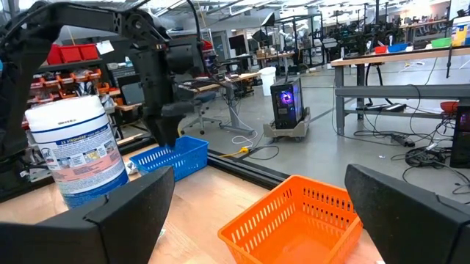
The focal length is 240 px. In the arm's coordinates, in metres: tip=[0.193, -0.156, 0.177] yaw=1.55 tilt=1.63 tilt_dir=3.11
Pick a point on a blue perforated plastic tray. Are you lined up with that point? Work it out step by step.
Blue perforated plastic tray: pixel (186, 157)
Going straight down, the gripper lands: below the picture
Error right in the picture ≈ -0.143 m
Error up in the picture ≈ 0.378 m
Picture right, in the arm's axes = (cos(yaw), sin(yaw)) = (cos(1.55), sin(1.55)) = (0.021, 1.000)
Picture up, in the arm's axes = (-sin(yaw), cos(yaw)) = (-1.000, 0.021)
Move = error right × picture right + error up × picture up = -0.143 × (0.021, 1.000) + 0.378 × (-1.000, 0.021) = (-0.381, -0.135) m
New position = tip + move = (0.193, -0.156) + (-0.381, -0.135) = (-0.188, -0.291) m
Length of the move = √((-0.381)² + (-0.135)²) = 0.404 m
Lined up (within 0.02 m)? 0.404 ≥ 0.02, so no
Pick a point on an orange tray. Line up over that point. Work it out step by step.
Orange tray: pixel (299, 227)
Going straight down, the gripper lands: below the picture
Error right in the picture ≈ 0.045 m
Error up in the picture ≈ 0.178 m
Picture right, in the arm's axes = (cos(yaw), sin(yaw)) = (cos(1.55), sin(1.55)) = (0.021, 1.000)
Picture up, in the arm's axes = (-sin(yaw), cos(yaw)) = (-1.000, 0.021)
Move = error right × picture right + error up × picture up = 0.045 × (0.021, 1.000) + 0.178 × (-1.000, 0.021) = (-0.177, 0.049) m
New position = tip + move = (0.193, -0.156) + (-0.177, 0.049) = (0.016, -0.107) m
Length of the move = √((-0.177)² + 0.049²) = 0.184 m
Lined up already (within 0.02 m)? 0.184 ≥ 0.02, so no
